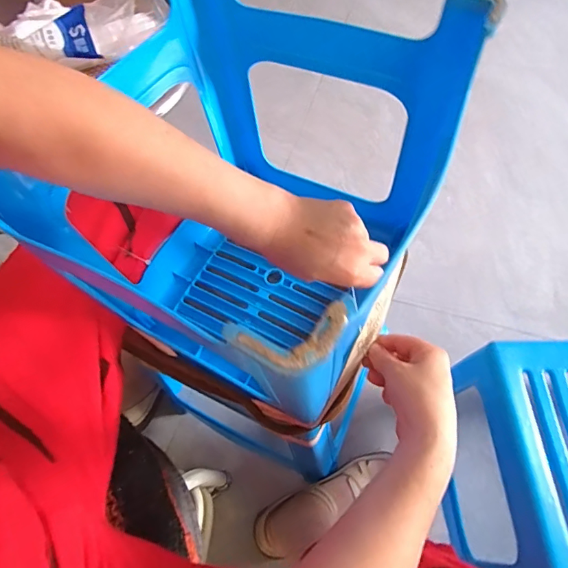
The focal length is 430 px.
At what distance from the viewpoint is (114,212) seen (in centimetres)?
48.6

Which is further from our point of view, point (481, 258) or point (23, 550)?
point (481, 258)

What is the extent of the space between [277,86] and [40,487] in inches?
43.68

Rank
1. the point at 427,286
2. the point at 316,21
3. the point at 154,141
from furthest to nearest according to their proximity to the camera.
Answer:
the point at 427,286
the point at 316,21
the point at 154,141

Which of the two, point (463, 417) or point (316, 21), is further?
point (463, 417)

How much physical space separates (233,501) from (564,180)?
3.203ft

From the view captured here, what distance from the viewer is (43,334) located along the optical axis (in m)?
0.458

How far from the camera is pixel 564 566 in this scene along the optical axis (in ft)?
1.405

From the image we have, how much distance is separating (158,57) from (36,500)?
1.377ft

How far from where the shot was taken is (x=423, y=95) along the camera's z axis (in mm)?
393

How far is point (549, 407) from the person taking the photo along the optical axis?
1.629ft

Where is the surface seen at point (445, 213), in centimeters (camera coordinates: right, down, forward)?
(36.3, -16.2, 96.3)

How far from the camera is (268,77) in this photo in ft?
3.876

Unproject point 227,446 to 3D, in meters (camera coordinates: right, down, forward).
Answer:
(-0.100, 0.284, 0.799)

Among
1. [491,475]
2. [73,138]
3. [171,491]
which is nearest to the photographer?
[73,138]

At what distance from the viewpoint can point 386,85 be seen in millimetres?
420

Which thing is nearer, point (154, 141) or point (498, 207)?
point (154, 141)

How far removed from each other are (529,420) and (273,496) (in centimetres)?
44.2

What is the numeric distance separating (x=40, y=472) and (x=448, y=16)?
510 millimetres

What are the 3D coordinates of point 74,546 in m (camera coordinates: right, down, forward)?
(-0.165, 0.204, 0.361)

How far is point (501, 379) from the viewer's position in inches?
20.11

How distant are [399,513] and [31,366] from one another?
0.366 m

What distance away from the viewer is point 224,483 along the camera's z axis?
73.0 cm
